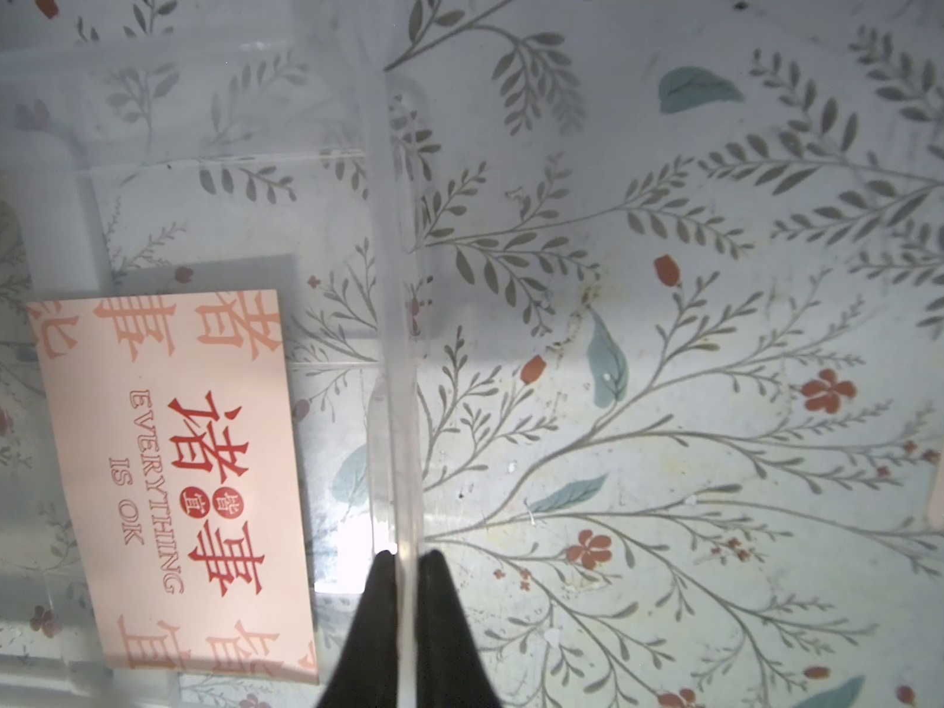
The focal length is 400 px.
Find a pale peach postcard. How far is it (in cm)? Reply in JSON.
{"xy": [162, 370], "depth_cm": 14.7}
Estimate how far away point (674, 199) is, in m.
0.122
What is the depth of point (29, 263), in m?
0.146
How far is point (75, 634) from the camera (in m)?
0.179
